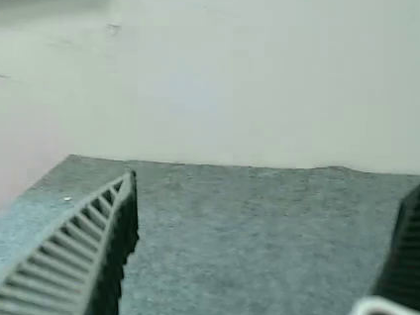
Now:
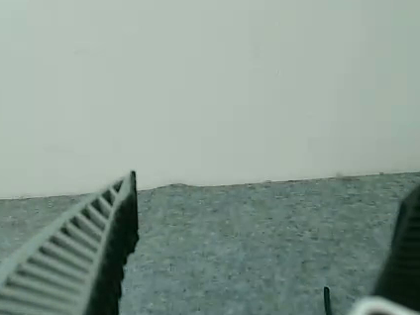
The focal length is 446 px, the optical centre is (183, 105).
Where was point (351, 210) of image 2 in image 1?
out of view
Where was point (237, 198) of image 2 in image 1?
[411, 188]
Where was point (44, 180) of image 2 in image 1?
[198, 148]
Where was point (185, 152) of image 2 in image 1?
[350, 131]
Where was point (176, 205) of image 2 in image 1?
[337, 188]
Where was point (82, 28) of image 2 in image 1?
out of view
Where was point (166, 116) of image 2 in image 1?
[331, 90]
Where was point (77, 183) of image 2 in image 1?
[230, 154]
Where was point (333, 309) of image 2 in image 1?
out of view
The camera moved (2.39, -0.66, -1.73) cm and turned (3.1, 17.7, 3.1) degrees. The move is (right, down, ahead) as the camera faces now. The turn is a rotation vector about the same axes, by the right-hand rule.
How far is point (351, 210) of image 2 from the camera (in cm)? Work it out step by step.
Same point in image 1: out of view, so can't triangulate
Depth by eye ≈ 44.8 cm
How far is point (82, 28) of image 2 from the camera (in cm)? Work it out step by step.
Same point in image 1: out of view, so can't triangulate
Depth by eye ≈ 49.2 cm
